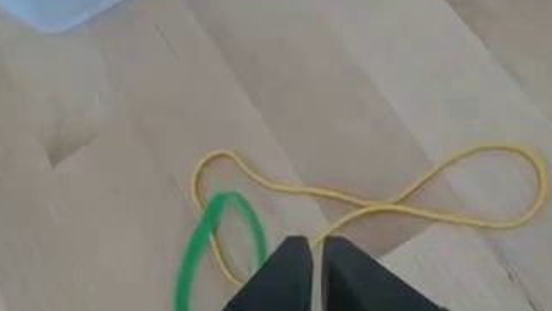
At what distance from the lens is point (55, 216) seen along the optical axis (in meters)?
0.244

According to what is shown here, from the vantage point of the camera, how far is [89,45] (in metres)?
0.267

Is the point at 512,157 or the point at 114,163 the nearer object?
the point at 512,157

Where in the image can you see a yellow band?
(432, 197)

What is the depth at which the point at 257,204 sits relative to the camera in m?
0.227

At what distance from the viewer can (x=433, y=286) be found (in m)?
0.205

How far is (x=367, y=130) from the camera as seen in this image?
8.97 inches

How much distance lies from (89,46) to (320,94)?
0.382ft

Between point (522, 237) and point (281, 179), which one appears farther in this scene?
point (281, 179)

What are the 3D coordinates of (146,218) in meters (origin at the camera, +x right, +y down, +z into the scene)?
(-0.056, 0.027, 0.235)

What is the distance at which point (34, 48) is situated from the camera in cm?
27.4

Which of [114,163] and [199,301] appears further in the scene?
[114,163]

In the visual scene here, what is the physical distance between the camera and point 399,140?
0.736ft

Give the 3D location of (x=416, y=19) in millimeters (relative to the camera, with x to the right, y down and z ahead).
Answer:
(59, -57, 238)

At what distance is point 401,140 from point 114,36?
0.473 feet

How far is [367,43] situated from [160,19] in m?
0.098

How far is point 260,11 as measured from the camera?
254mm

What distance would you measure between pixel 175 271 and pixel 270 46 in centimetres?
10.6

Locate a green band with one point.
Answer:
(202, 265)
